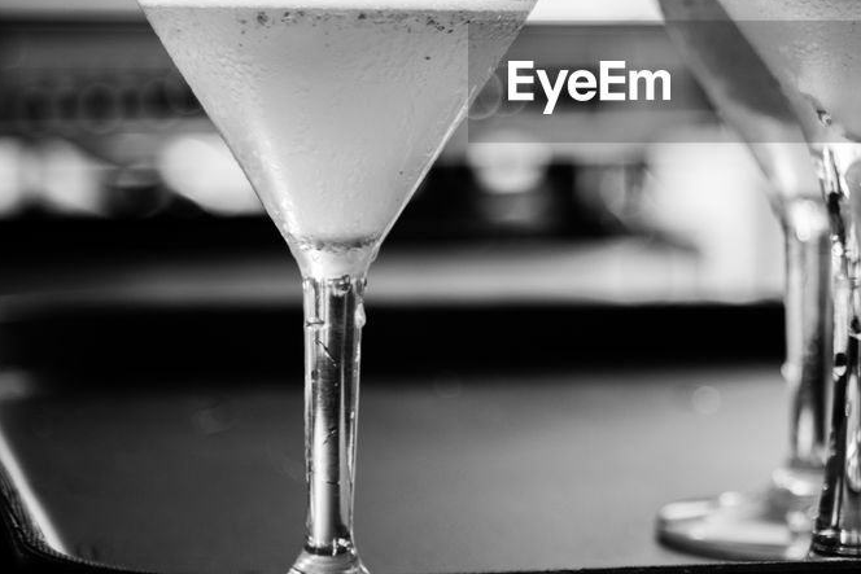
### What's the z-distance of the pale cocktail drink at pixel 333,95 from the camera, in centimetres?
Roughly 65.9 cm from the viewpoint.

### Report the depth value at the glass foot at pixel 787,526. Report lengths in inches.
It's roughly 30.6 in from the lens.

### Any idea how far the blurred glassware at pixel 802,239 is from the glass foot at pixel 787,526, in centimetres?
Around 9.1 cm, point to point.

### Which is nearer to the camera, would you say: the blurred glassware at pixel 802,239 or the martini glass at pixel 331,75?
The martini glass, by the look of it.

